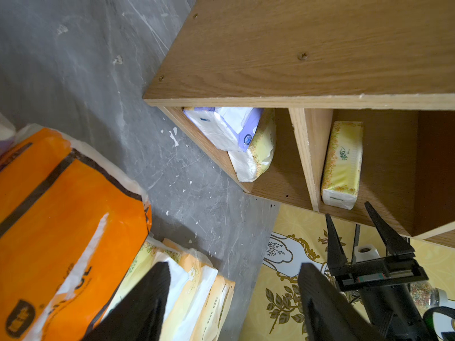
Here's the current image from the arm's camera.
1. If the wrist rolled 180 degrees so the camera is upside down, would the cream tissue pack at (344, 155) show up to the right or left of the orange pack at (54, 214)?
left
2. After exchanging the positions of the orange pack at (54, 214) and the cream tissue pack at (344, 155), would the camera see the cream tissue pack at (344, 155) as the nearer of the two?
yes
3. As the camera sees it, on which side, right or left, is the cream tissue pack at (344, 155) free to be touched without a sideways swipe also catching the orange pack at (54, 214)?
right
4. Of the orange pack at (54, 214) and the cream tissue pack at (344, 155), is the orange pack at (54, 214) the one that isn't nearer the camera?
no
